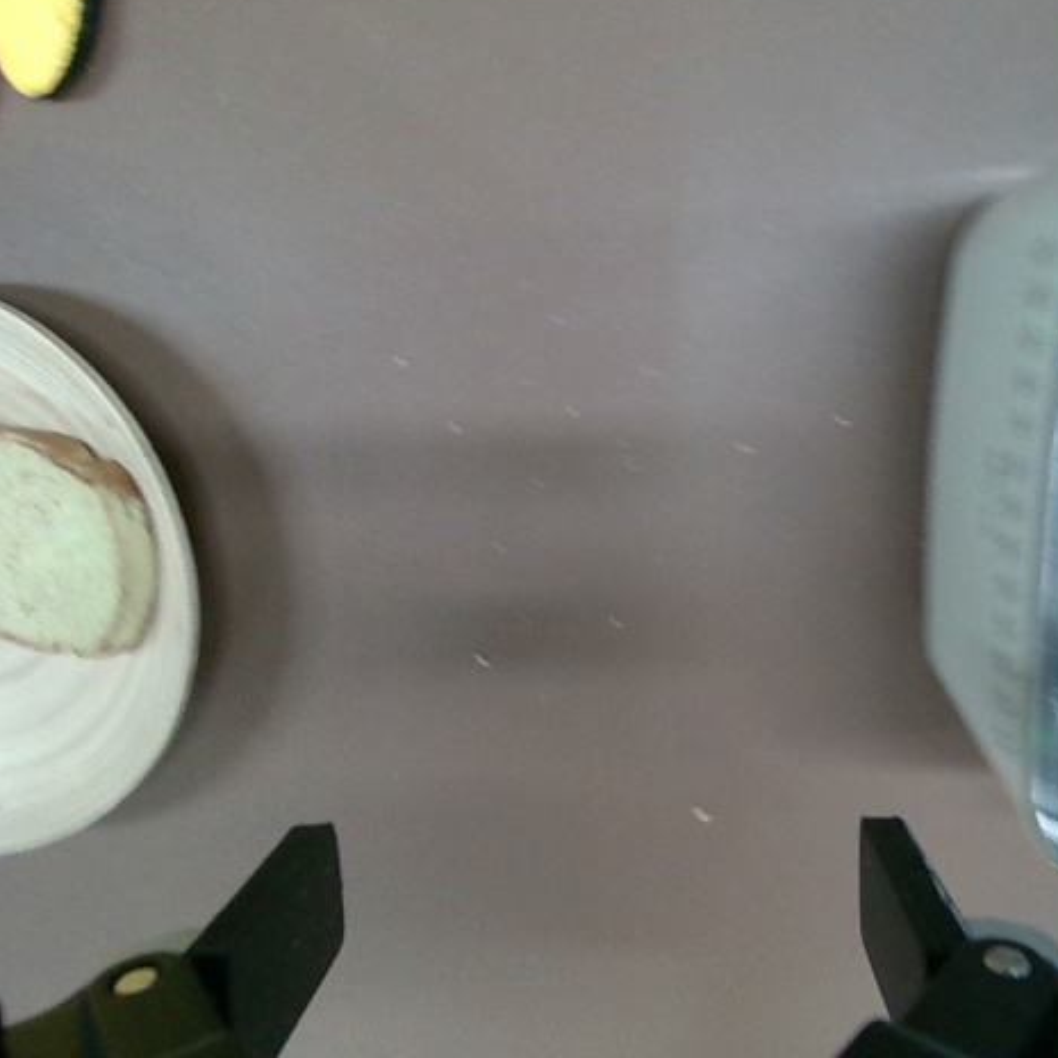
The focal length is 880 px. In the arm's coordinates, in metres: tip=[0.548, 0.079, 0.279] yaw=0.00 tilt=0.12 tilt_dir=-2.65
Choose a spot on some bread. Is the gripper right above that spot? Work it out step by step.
Bread: pixel (39, 529)
Going straight down, the gripper lands at: (692, 539)
Error right in the picture ~ -0.313 m
Error up in the picture ~ 0.010 m
Picture right, in the arm's axes = (cos(yaw), sin(yaw)) = (cos(0.00), sin(0.00)) = (1.000, 0.000)
Picture up, in the arm's axes = (-sin(yaw), cos(yaw)) = (0.000, 1.000)
Move = error right * picture right + error up * picture up = -0.313 * (1.000, 0.000) + 0.010 * (0.000, 1.000) = (-0.313, 0.010) m
Goal = tip + move = (0.548, 0.079) + (-0.313, 0.010) = (0.235, 0.089) m
Length of the move = sqrt((-0.313)**2 + 0.010**2) = 0.313 m
Lined up (within 0.02 m)? 0.313 >= 0.02, so no
